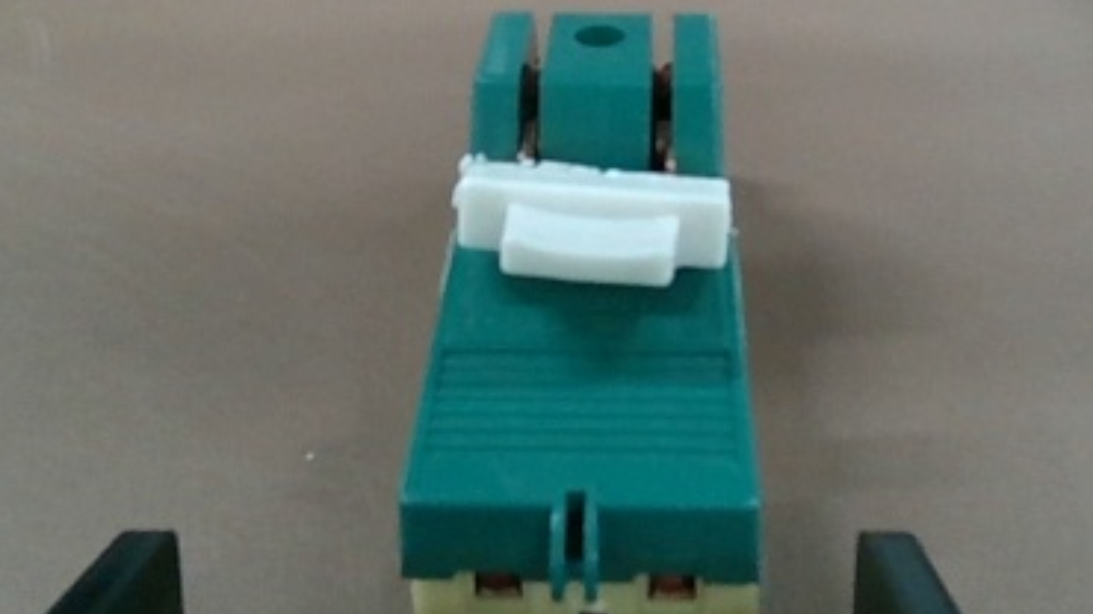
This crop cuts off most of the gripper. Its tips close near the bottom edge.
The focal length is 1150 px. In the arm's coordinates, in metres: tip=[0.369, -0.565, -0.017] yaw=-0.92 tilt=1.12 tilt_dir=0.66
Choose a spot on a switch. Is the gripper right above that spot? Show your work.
Switch: at (583, 394)
Going straight down, the gripper lands at: (519, 601)
Offset right in the picture ≈ 0.010 m
Offset up in the picture ≈ 0.002 m
Picture right, in the arm's axes = (cos(yaw), sin(yaw)) = (cos(-0.92), sin(-0.92)) = (0.606, -0.796)
Picture up, in the arm's axes = (-sin(yaw), cos(yaw)) = (0.796, 0.606)
Move = offset right × picture right + offset up × picture up = 0.010 × (0.606, -0.796) + 0.002 × (0.796, 0.606) = (0.008, -0.007) m
Target = tip + move = (0.369, -0.565) + (0.008, -0.007) = (0.377, -0.572) m
Length of the move = √(0.008² + (-0.007)²) = 0.011 m
Lined up (within 0.02 m)? 0.011 < 0.02, so yes
